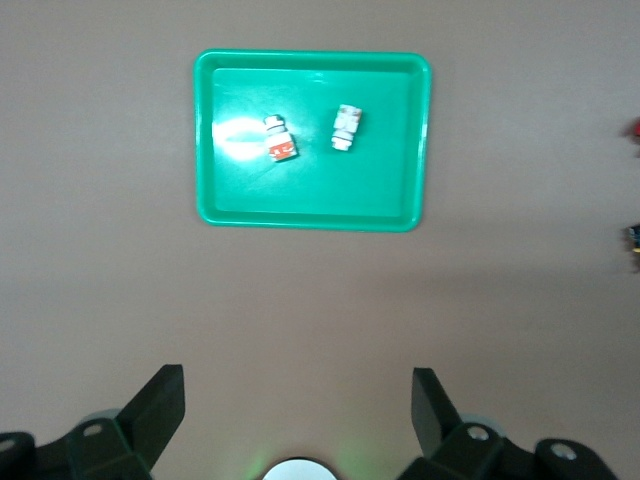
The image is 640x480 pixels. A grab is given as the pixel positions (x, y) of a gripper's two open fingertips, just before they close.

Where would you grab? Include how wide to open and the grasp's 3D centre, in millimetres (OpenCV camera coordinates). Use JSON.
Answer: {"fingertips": [[261, 144], [296, 132]], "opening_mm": 57, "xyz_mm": [-66, -158, 579]}

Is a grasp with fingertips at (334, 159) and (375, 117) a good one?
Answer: No

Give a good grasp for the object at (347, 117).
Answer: [[328, 123], [360, 134]]

